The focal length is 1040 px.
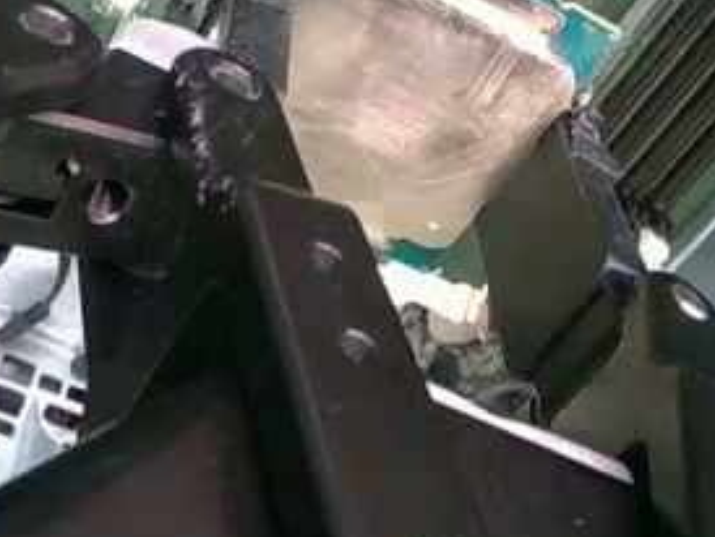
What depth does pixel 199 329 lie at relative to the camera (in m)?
0.092

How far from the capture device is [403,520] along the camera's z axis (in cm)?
6.8

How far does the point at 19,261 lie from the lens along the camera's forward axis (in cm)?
32.6

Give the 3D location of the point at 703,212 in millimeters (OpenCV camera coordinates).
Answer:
(99, -16, 299)

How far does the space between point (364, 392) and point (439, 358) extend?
0.846 feet

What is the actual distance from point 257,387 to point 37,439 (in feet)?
0.869

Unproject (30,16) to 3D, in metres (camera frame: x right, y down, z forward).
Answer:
(-0.033, -0.025, 0.101)

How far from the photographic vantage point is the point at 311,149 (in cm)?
15.2

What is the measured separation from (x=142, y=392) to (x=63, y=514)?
3.4 centimetres

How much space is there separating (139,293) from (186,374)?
0.74 inches

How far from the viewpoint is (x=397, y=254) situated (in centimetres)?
16.6

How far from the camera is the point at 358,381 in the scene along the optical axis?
7.6 cm

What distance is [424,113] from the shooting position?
148 millimetres

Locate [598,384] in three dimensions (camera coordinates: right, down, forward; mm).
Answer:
(26, 12, 116)

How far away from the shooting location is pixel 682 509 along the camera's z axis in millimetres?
86

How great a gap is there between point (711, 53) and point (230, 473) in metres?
0.229

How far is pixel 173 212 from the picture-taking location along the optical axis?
10.4 centimetres

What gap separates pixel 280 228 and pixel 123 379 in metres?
0.025
